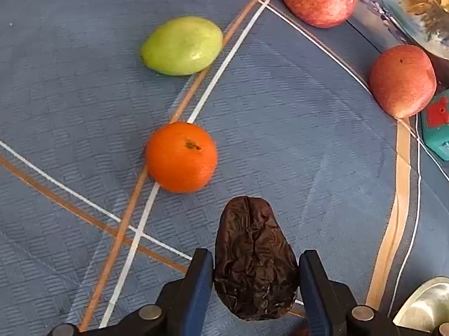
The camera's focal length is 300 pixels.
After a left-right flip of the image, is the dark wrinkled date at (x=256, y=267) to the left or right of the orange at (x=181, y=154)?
left

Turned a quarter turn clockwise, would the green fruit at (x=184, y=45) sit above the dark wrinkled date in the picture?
yes

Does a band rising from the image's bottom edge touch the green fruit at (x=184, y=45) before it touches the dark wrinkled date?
no

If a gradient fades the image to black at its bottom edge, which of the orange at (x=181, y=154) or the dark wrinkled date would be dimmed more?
the dark wrinkled date

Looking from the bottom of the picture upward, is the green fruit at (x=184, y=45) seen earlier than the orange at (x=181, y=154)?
no

